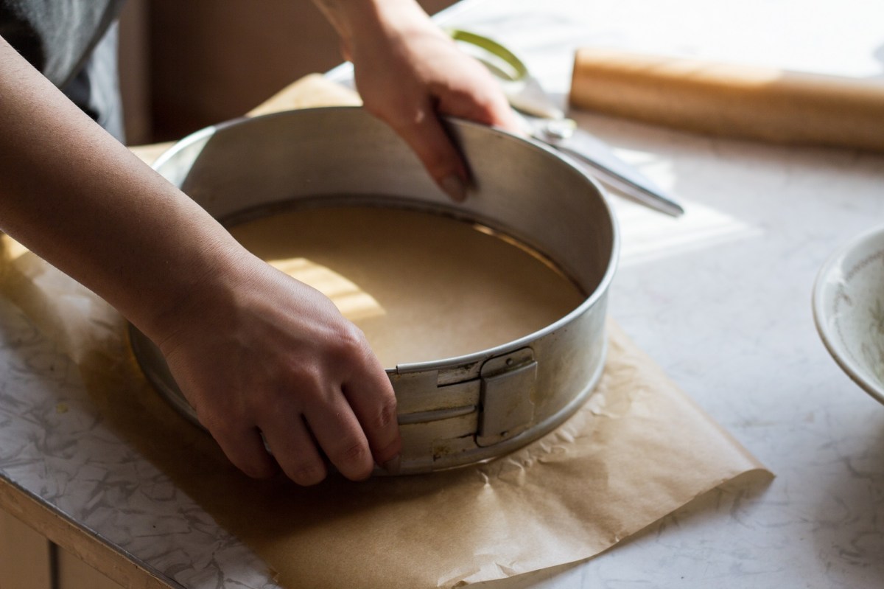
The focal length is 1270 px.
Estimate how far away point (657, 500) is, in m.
0.549
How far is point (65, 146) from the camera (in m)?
0.497
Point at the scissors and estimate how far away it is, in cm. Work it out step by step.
Position in the image: (560, 124)
Edge pixels: (449, 29), (679, 215)
Size in pixels = √((679 - 449)² + (215 - 29)²) = 296 px
Real size ≈ 17.7 cm
Depth = focal length · real size / size in pixels = 1270 · 17.7 / 296 = 75.9 cm
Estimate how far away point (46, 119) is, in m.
0.498
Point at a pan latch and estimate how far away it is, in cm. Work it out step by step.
Position in the image: (464, 406)
Edge pixels: (401, 430), (536, 374)
Size in pixels = √((536 - 401)² + (430 - 374)²) = 146 px
Real size ≈ 6.2 cm
Depth = focal length · real size / size in pixels = 1270 · 6.2 / 146 = 53.9 cm
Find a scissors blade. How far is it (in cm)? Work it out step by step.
Position in the image: (604, 164)
Edge pixels: (535, 119), (681, 214)
Size in pixels = √((681 - 535)² + (214 - 119)²) = 174 px
Real size ≈ 10.3 cm
Depth = focal length · real size / size in pixels = 1270 · 10.3 / 174 = 75.2 cm
